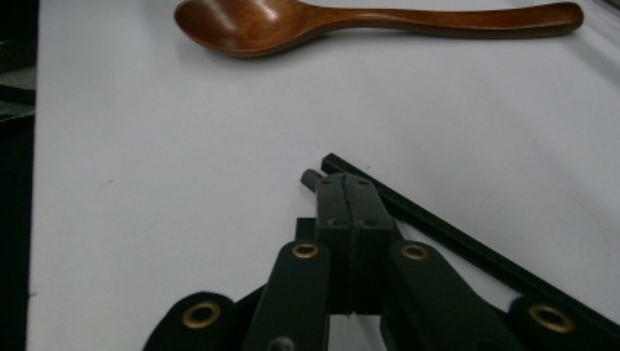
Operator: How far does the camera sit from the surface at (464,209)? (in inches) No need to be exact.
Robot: ~4 inches
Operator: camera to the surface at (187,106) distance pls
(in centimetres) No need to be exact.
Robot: ~15 centimetres
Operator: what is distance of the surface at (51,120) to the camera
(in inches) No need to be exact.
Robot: ~6 inches
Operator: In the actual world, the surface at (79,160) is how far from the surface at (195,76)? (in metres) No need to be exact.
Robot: ~0.06 metres
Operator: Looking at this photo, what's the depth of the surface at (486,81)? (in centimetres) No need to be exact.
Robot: ~13 centimetres
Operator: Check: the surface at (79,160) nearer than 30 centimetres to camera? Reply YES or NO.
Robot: YES
